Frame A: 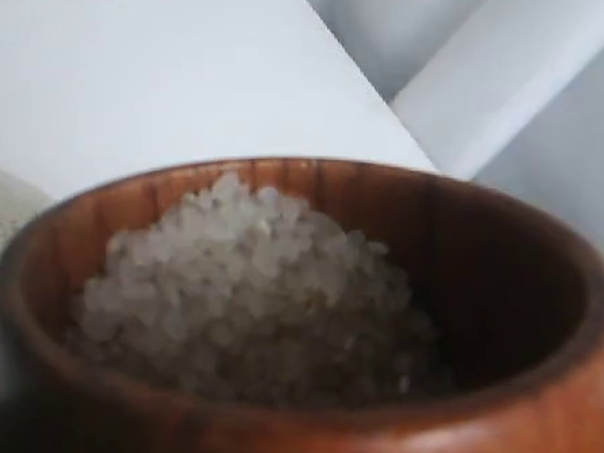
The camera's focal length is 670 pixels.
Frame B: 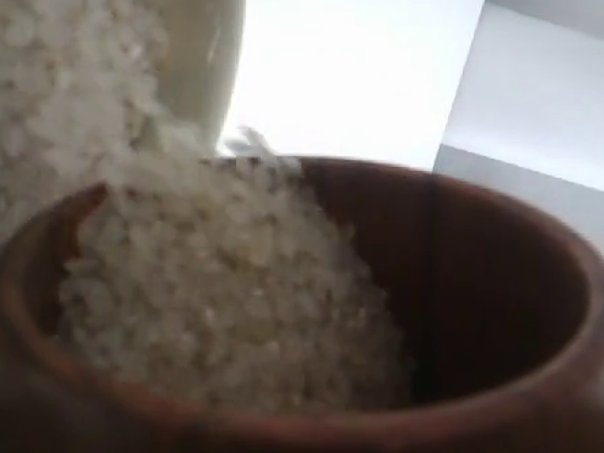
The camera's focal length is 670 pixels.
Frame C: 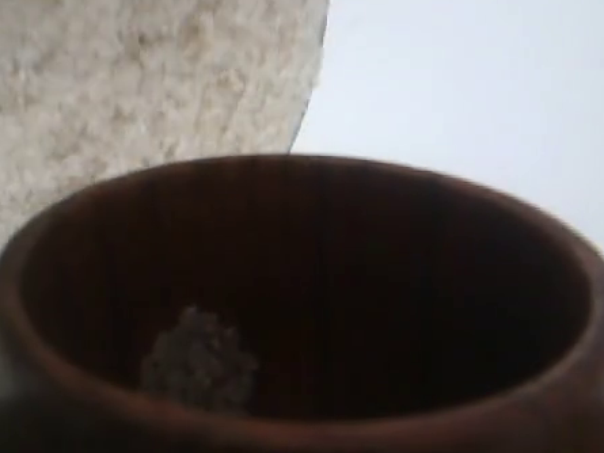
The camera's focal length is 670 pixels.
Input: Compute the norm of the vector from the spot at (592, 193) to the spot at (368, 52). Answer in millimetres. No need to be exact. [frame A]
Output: 202 mm
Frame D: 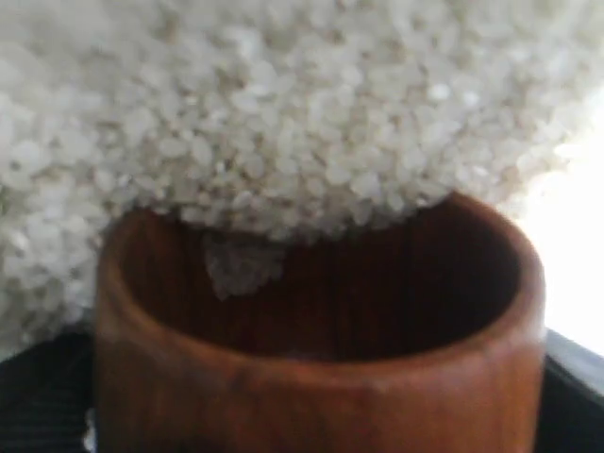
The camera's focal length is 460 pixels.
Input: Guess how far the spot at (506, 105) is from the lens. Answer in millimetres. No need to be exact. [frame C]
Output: 300 mm
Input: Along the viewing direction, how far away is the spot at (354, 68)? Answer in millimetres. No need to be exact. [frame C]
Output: 244 mm
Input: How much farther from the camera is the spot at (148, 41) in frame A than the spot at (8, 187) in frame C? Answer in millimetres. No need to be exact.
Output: 258 mm
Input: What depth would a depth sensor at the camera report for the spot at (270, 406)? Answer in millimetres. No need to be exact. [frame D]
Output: 59 mm
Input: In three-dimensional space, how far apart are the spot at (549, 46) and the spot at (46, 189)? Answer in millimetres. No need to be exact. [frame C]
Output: 221 mm
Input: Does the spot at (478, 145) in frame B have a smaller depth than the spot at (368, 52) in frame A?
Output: Yes
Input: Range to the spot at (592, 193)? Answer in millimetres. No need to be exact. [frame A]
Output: 453 mm
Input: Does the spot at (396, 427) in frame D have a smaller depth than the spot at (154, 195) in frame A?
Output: Yes
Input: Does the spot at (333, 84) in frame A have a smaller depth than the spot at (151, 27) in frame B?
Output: No
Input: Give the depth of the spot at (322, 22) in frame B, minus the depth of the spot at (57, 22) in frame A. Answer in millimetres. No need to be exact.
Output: -149 mm
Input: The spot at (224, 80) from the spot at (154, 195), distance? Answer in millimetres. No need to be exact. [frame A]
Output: 349 mm
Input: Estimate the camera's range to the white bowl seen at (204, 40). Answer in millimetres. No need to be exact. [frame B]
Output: 135 mm
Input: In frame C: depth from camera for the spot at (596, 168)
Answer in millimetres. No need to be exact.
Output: 367 mm
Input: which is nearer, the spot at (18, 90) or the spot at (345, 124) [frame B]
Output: The spot at (18, 90)
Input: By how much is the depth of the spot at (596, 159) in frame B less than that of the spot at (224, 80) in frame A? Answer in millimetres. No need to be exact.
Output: 66 mm
